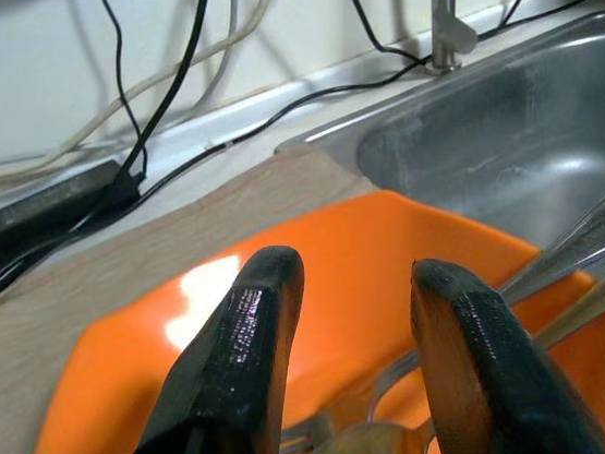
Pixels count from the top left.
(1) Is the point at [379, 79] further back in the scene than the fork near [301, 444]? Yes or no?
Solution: yes
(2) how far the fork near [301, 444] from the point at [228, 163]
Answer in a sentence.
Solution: The vector from the fork near [301, 444] to the point at [228, 163] has a length of 0.326 metres.
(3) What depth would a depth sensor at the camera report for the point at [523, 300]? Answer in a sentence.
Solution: The z-distance from the camera to the point at [523, 300] is 0.150 metres.
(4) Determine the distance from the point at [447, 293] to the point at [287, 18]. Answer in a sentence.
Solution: Between the point at [447, 293] and the point at [287, 18], the distance is 0.471 metres.
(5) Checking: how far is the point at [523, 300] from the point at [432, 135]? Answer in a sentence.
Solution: Measured point to point, the point at [523, 300] and the point at [432, 135] are 0.391 metres apart.
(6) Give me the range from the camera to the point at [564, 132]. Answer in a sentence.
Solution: Looking through the camera, the point at [564, 132] is about 0.605 metres away.
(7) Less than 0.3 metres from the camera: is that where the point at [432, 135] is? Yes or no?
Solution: no
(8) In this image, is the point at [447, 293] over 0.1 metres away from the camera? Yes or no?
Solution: no
